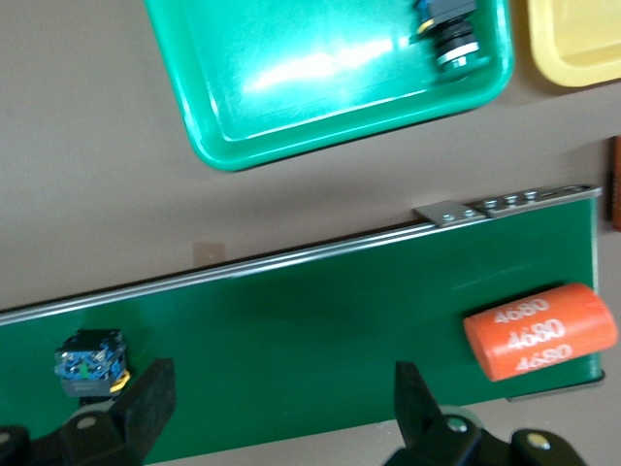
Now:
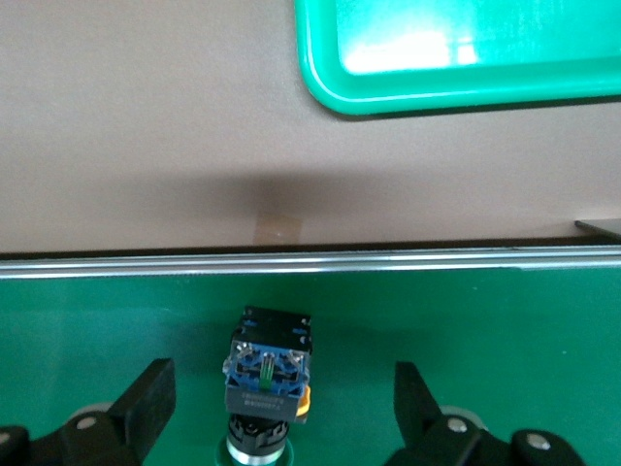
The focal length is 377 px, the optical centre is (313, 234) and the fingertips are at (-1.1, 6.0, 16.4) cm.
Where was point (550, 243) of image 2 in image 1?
[394, 227]
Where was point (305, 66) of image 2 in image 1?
[194, 146]
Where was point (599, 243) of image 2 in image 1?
[417, 223]
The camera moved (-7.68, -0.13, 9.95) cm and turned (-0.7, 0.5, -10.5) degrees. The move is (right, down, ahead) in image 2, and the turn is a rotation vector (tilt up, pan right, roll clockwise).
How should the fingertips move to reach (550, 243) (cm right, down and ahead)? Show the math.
Same point in image 1: (394, 227)
Lens distortion: small
With the camera's turn undone = (394, 227) rotated by (0.7, -0.5, 10.5) degrees = (391, 237)
Parallax in x = 391 - 550 = -159 px
Pixels from centre = 391 - 313 = 78 px
Depth = (focal length * move right - pixels from centre * move ahead) / parallax = (377 * (-7.68) - 78 * 9.95) / (-159) = (-2895.36 - 776.1) / (-159) = -3671.46 / (-159) = 23.1 cm
Right of the camera: about 14.7 cm
Down from the camera: about 0.5 cm
From the fingertips = (right, down, depth) - fingertips = (14.7, 0.5, 23.1) - (-1.1, 6.0, 16.4) = (15.8, -5.5, 6.7) cm
Would the fingertips close on that exact spot? no
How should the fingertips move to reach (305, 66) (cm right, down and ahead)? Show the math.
Same point in image 1: (194, 146)
Lens distortion: small
With the camera's turn undone = (194, 146) rotated by (0.7, -0.5, 10.5) degrees = (209, 120)
Parallax in x = 209 - 305 = -96 px
Pixels from centre = 209 - 313 = -104 px
Depth = (focal length * move right - pixels from centre * move ahead) / parallax = (377 * (-7.68) - (-104) * 9.95) / (-96) = (-2895.36 - (-1034.8)) / (-96) = -1860.56 / (-96) = 19.4 cm
Right of the camera = (x - centre x) * depth / focal length = (305 - 313) * 19.4 / 377 = -0.4 cm
Down from the camera = (y - centre y) * depth / focal length = (66 - 234) * 19.4 / 377 = -8.6 cm
From the fingertips = (right, down, depth) - fingertips = (-0.4, -8.6, 19.4) - (-1.1, 6.0, 16.4) = (0.7, -14.6, 3.0) cm
Would the fingertips close on that exact spot? no
